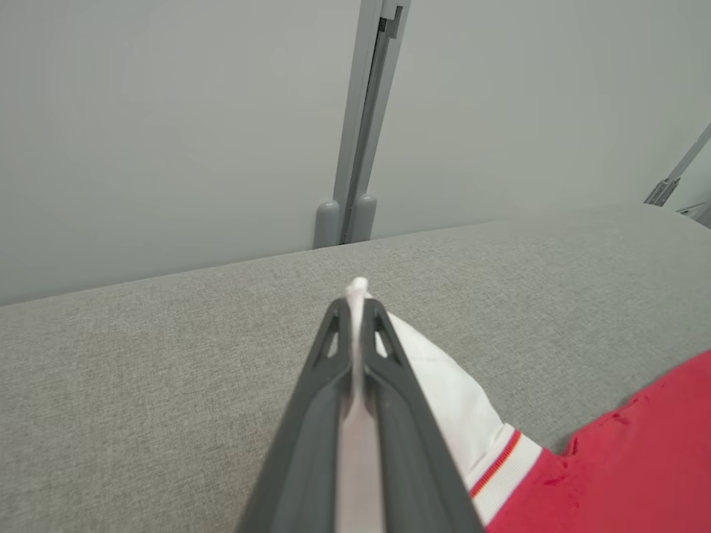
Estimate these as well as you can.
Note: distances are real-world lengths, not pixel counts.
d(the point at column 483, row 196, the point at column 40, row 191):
69 cm
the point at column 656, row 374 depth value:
23 cm
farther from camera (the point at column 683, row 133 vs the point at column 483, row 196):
the point at column 683, row 133
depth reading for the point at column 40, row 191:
39 cm
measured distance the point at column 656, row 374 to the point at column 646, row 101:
76 cm
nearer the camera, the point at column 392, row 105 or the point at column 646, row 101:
the point at column 392, row 105
